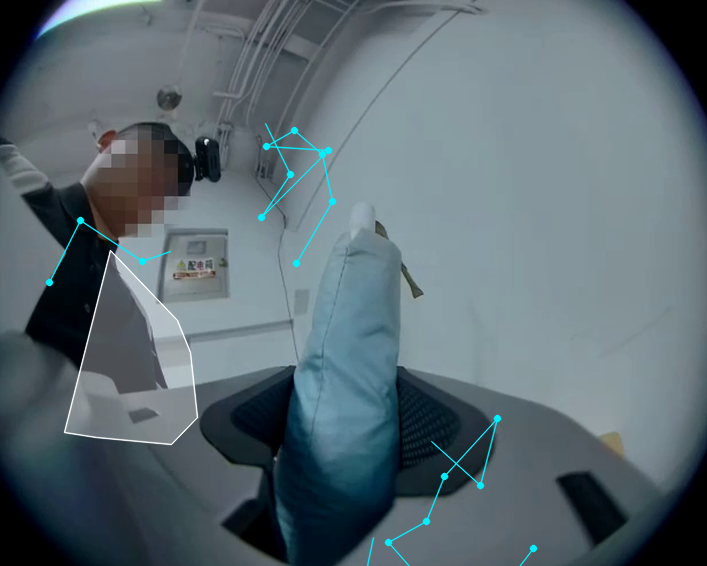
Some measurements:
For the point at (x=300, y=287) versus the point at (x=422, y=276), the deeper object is the point at (x=300, y=287).
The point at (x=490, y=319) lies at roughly 0.390 m from the camera.
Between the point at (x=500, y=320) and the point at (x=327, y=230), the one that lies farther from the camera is the point at (x=327, y=230).
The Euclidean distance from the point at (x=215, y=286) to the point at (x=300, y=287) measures 0.561 m.
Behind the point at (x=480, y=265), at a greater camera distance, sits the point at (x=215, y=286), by 0.523 m.
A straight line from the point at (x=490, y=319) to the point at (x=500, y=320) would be 0.027 m long.
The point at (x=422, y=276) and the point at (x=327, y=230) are 0.590 m apart.
